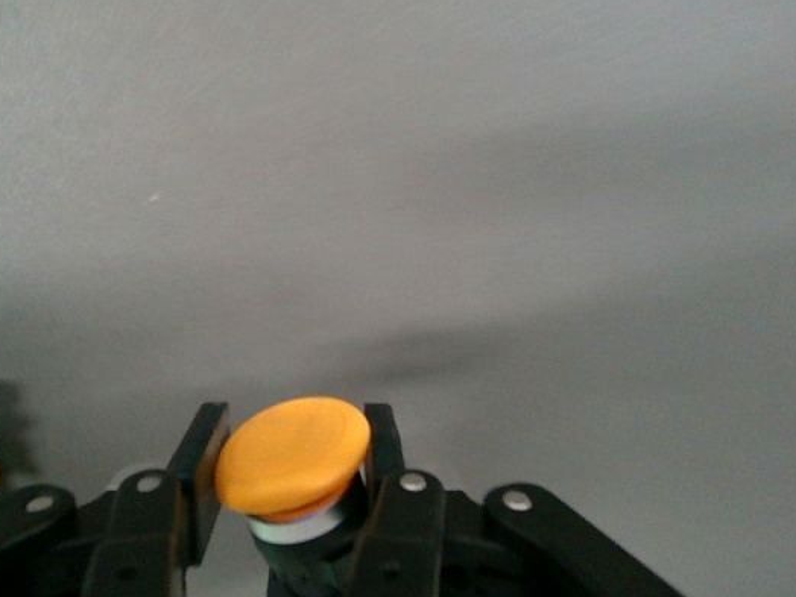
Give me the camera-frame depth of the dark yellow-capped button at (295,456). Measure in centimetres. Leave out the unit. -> 13.3
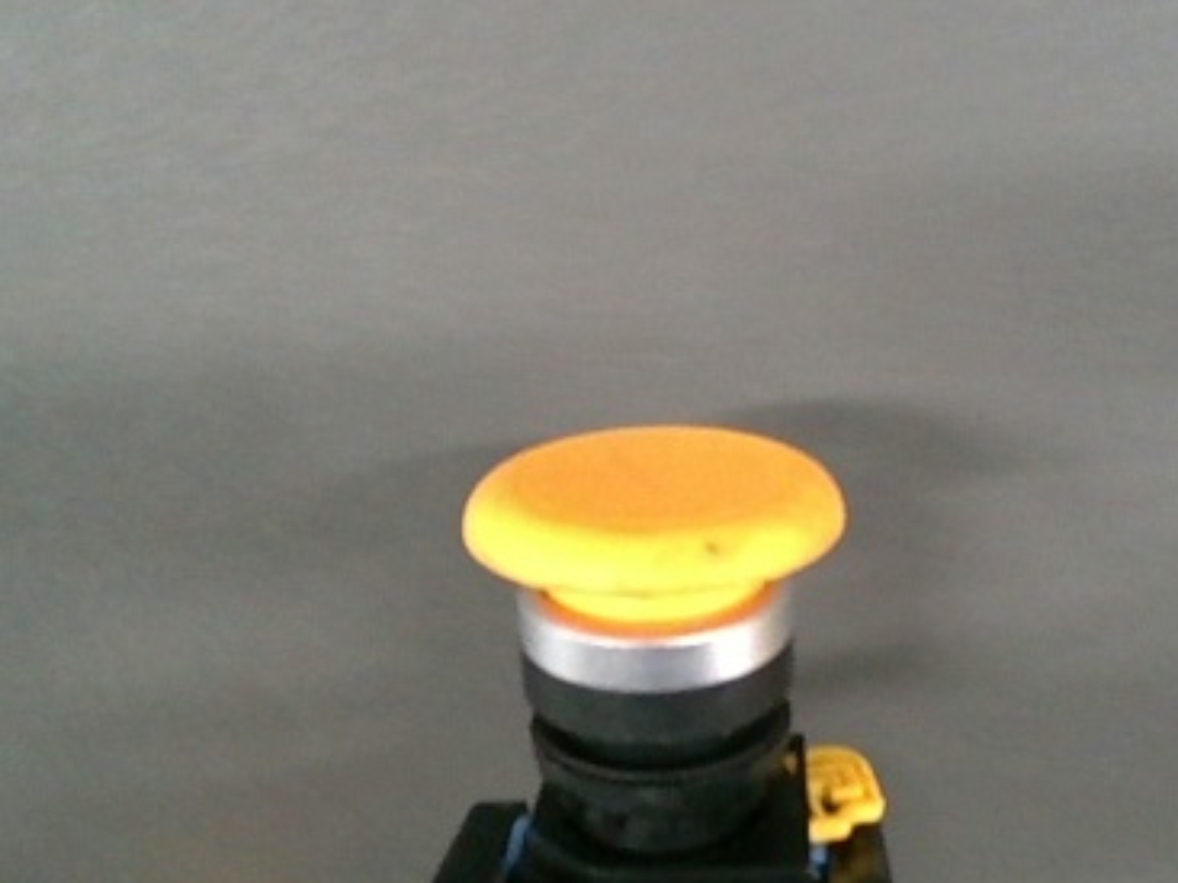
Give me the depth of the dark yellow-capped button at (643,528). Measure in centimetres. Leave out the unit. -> 13.1
